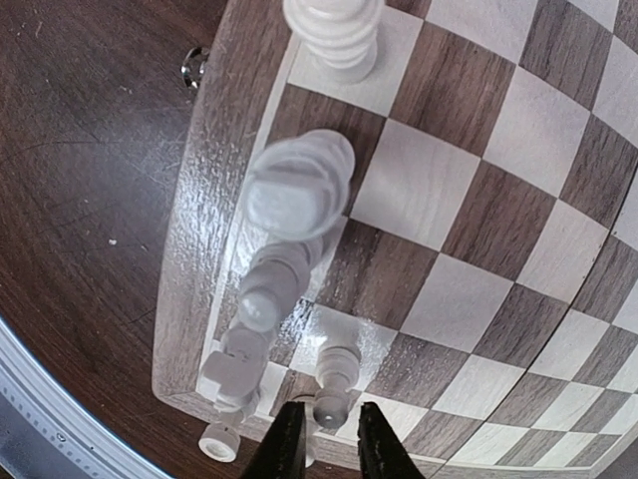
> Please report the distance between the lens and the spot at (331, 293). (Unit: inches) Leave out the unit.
4.2
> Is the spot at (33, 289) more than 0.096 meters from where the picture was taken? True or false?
true
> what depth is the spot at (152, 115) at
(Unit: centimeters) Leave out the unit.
11.7
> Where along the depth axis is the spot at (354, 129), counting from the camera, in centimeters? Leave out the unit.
9.0
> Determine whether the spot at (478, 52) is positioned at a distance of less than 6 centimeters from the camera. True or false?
false
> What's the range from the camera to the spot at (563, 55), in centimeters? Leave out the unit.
7.4
